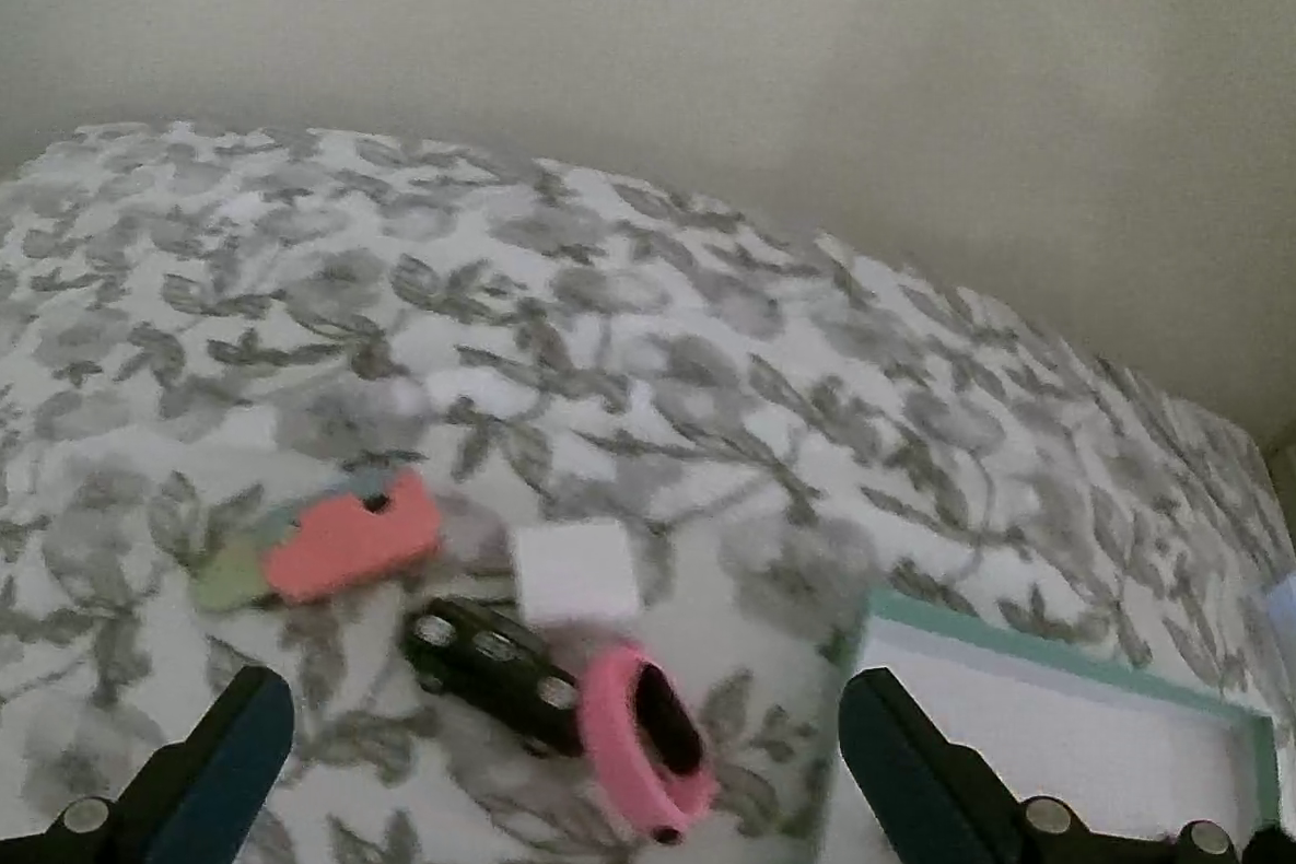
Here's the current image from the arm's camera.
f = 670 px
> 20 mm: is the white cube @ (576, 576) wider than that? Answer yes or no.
yes
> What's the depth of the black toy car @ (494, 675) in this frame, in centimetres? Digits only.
20.4
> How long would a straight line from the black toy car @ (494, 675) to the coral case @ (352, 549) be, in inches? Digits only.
3.0
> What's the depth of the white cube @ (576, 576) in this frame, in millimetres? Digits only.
230
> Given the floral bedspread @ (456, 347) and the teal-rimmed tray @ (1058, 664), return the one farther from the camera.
floral bedspread
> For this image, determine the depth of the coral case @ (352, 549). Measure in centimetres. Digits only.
24.0
